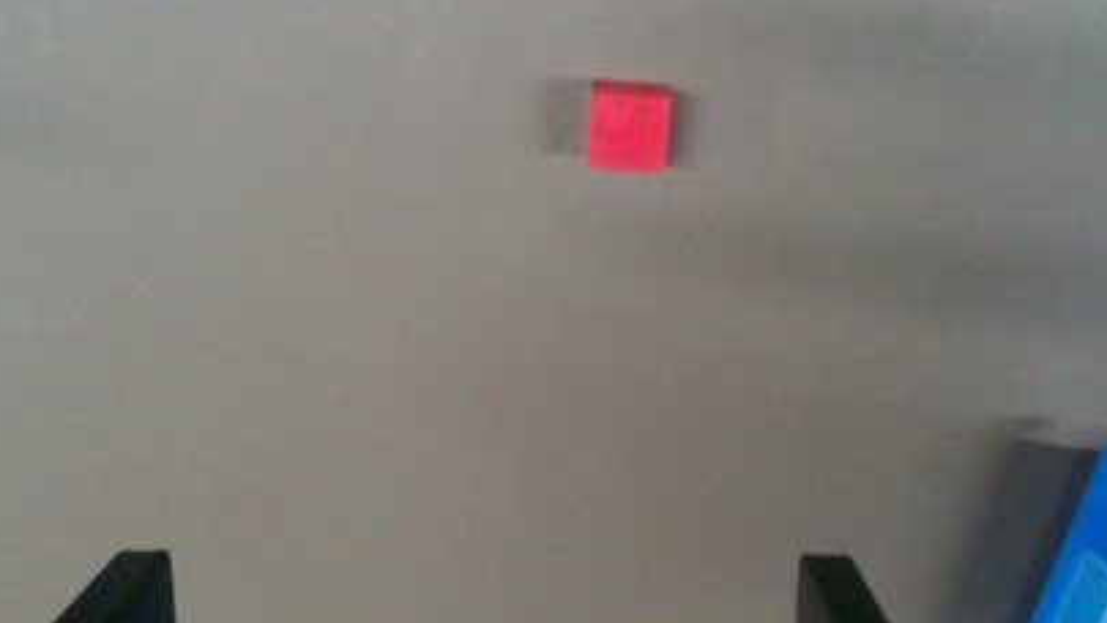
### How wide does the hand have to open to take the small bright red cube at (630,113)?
The real width of the small bright red cube at (630,113) is roughly 36 mm.

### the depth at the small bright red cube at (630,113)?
The distance between the camera and the small bright red cube at (630,113) comes out to 468 mm.

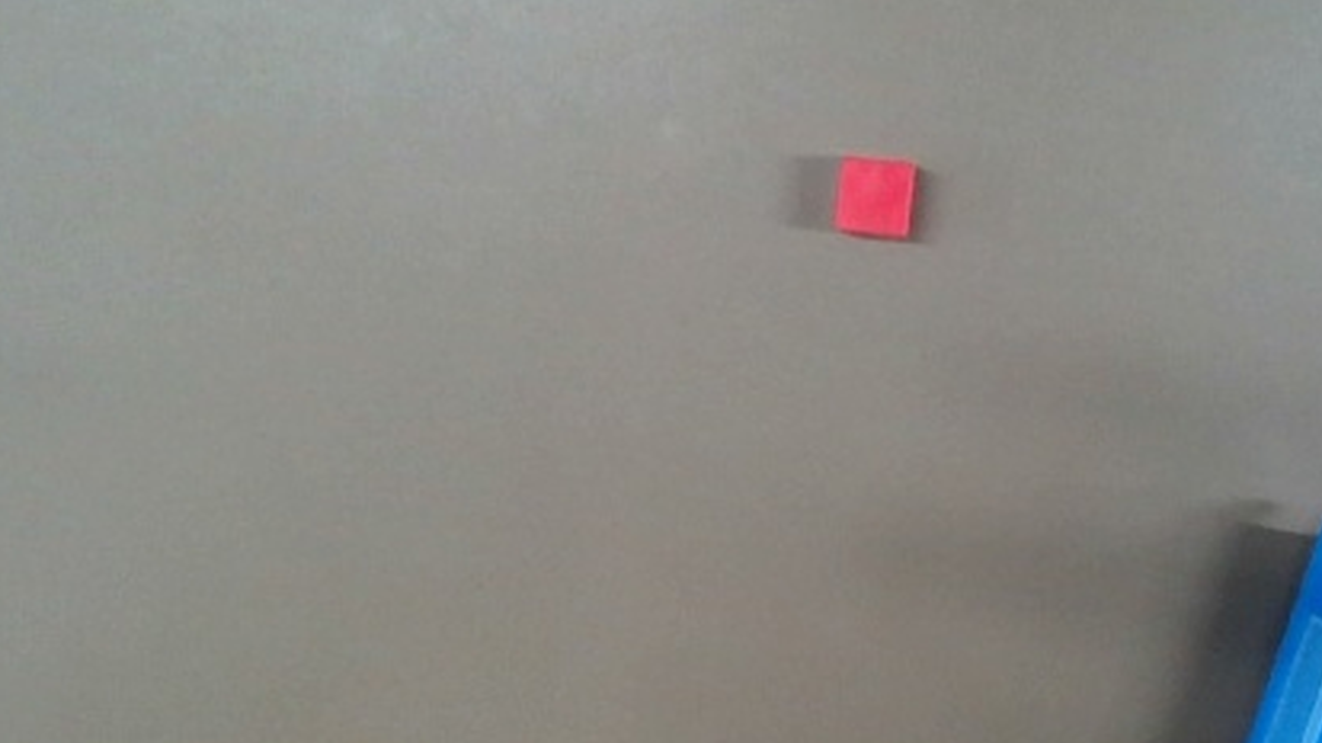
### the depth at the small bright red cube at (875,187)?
The distance between the camera and the small bright red cube at (875,187) comes out to 597 mm.

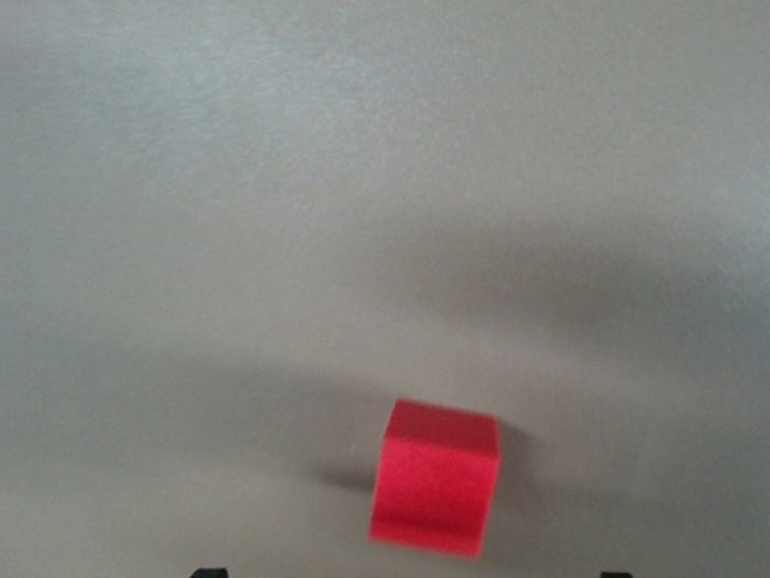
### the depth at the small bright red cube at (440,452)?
The distance between the camera and the small bright red cube at (440,452) comes out to 179 mm.

